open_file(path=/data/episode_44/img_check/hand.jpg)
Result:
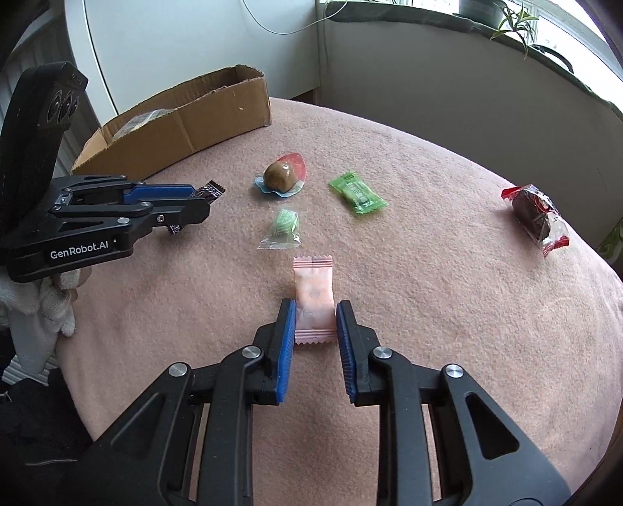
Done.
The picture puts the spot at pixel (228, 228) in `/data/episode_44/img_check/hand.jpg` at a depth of 17.1 cm.
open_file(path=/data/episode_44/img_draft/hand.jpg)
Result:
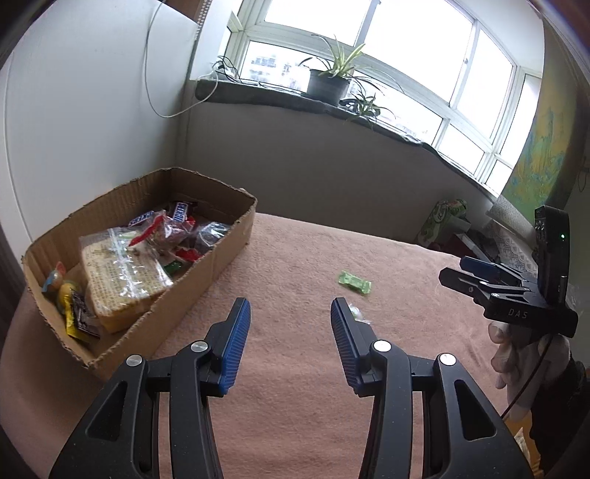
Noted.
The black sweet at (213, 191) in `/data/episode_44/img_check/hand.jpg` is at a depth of 16.6 cm.
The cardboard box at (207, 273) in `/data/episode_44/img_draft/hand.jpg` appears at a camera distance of 20.8 cm.
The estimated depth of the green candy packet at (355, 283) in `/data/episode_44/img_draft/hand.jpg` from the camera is 30.5 cm.
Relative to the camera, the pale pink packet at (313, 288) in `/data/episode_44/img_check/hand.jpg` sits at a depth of 12.9 cm.
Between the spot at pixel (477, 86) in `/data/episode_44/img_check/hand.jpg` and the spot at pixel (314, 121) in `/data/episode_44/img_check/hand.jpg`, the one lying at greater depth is the spot at pixel (477, 86) in `/data/episode_44/img_check/hand.jpg`.
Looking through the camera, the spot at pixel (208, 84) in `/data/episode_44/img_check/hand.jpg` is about 30.5 cm away.
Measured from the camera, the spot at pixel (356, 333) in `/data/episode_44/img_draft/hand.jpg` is 8.4 cm away.
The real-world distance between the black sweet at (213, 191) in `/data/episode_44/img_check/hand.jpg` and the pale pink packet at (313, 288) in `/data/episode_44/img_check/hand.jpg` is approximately 10.6 cm.
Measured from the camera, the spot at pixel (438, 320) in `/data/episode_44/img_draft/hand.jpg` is 29.4 cm away.
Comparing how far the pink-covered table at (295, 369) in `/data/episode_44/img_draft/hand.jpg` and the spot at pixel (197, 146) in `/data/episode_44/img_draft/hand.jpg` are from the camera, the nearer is the pink-covered table at (295, 369) in `/data/episode_44/img_draft/hand.jpg`.
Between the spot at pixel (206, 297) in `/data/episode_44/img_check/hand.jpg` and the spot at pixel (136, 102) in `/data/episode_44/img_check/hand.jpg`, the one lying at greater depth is the spot at pixel (136, 102) in `/data/episode_44/img_check/hand.jpg`.
